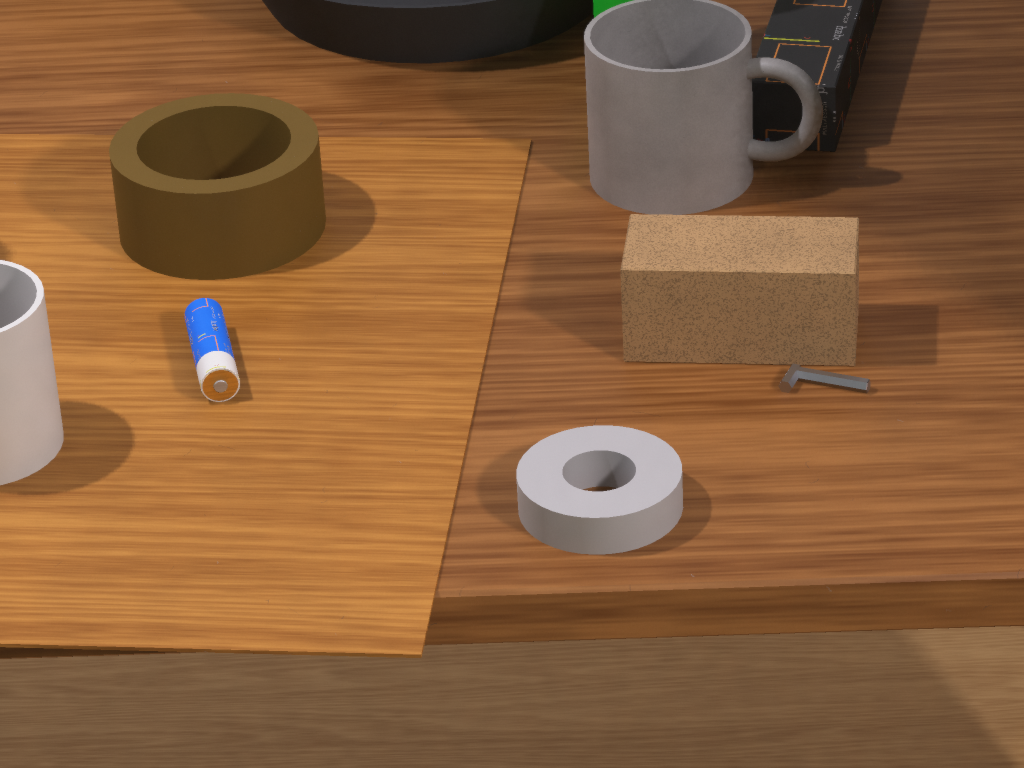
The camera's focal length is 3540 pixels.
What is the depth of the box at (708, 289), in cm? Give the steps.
Real span ~ 10.8 cm
Endpoints: (621, 288), (858, 291)
Span in the image = sqrt((858 - 621)**2 + (291 - 288)**2) = 237 px
Distance = focal length * real span / span in the image = 3540 * 10.8 / 237 = 161.3 cm
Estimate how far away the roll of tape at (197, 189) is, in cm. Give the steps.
Real span ~ 10.1 cm
Endpoints: (115, 199), (321, 174)
Span in the image = sqrt((321 - 115)**2 + (199 - 174)**2) = 208 px
Distance = focal length * real span / span in the image = 3540 * 10.1 / 208 = 171.9 cm
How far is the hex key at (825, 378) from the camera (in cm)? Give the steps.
Real span ~ 3.7 cm
Endpoints: (783, 378), (865, 378)
Span in the image = 865 - 783 = 82 px
Distance = focal length * real span / span in the image = 3540 * 3.7 / 82 = 159.7 cm
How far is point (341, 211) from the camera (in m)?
1.767
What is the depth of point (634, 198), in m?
1.752
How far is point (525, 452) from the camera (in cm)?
157.8
